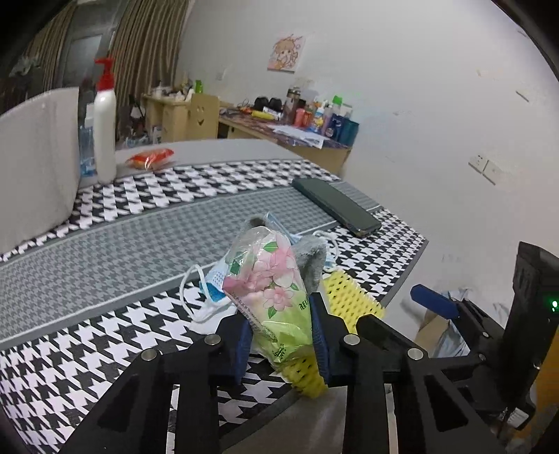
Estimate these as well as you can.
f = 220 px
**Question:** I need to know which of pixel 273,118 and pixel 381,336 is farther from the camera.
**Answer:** pixel 273,118

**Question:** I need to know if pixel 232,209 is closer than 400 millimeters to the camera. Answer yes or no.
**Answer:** yes

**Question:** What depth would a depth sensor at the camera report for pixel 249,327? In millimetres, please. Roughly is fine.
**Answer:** ~96 millimeters

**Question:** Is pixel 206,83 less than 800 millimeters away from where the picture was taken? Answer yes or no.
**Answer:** no

